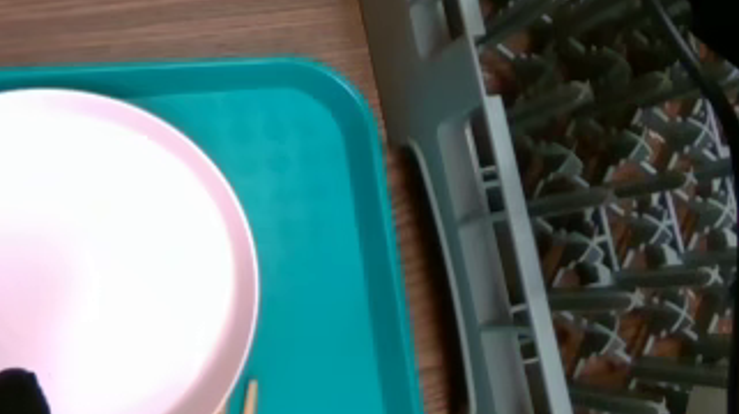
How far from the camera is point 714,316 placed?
0.466 meters

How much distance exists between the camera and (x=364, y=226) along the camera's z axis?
40.6 cm

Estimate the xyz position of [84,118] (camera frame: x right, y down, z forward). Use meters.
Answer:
(-0.134, -0.042, 0.356)

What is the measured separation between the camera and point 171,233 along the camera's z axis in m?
0.374

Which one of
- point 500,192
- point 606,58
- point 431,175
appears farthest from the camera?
point 606,58

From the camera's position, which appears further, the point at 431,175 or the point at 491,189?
the point at 431,175

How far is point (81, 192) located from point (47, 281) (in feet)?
0.144

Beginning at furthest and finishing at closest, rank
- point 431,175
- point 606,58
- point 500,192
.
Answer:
point 606,58 > point 431,175 > point 500,192

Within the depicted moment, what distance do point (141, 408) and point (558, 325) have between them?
0.236m

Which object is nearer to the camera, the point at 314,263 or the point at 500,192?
the point at 500,192

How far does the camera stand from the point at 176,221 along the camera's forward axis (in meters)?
0.375

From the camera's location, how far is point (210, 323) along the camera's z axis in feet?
1.227

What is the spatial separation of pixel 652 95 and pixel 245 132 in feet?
0.759

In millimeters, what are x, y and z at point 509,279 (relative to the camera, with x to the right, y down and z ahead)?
(67, 34, 357)

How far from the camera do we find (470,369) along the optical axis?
15.14 inches

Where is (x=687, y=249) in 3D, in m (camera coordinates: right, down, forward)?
(0.201, 0.027, 0.466)

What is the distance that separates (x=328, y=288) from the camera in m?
0.401

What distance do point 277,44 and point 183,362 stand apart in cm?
17.2

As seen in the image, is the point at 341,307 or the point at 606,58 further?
the point at 606,58

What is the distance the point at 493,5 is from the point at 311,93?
0.127 meters

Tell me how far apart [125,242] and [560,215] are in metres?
0.242

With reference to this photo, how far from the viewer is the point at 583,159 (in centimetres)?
45.3

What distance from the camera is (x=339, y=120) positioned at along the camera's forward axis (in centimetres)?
41.1
